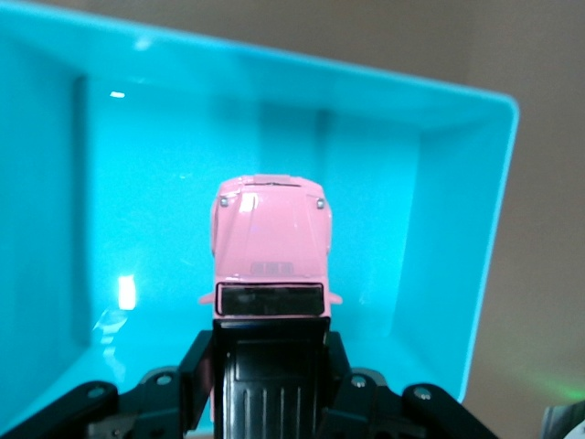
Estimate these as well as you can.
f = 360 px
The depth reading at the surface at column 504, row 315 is 40.8 centimetres.
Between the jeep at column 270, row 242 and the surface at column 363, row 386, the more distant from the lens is the jeep at column 270, row 242.
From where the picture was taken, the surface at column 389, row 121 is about 33.8 centimetres away.
